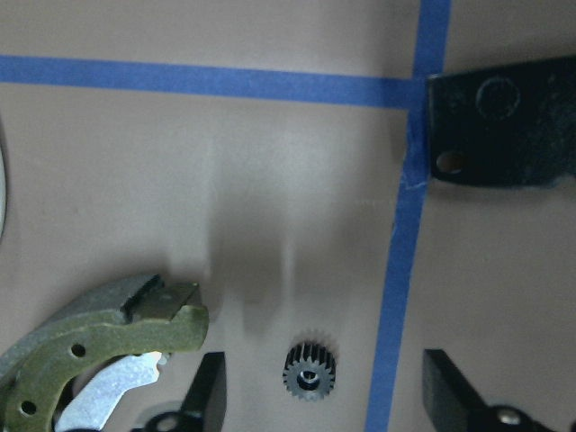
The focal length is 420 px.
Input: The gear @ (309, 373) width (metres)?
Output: 0.021 meters
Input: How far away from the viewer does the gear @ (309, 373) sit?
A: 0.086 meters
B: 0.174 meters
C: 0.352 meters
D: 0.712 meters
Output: B
